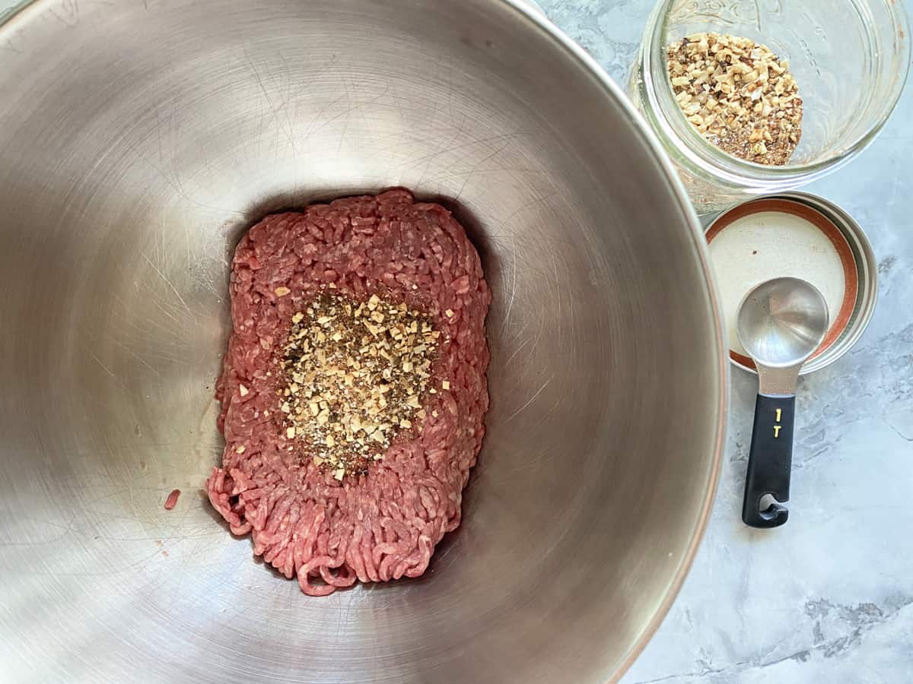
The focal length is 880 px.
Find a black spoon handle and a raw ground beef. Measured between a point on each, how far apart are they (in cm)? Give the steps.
Black spoon handle: at (770, 460), depth ~ 41.7 cm
Raw ground beef: at (415, 463), depth ~ 40.3 cm
Gap in the image plane ~ 16.7 cm
Depth gap = 41.7 - 40.3 = 1.4 cm
Distance = sqrt(gap in the image plane**2 + depth gap**2) = sqrt(16.7**2 + 1.4**2) = 16.8 cm
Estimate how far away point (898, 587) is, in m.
0.45
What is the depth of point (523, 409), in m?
0.41
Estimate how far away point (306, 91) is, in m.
0.38
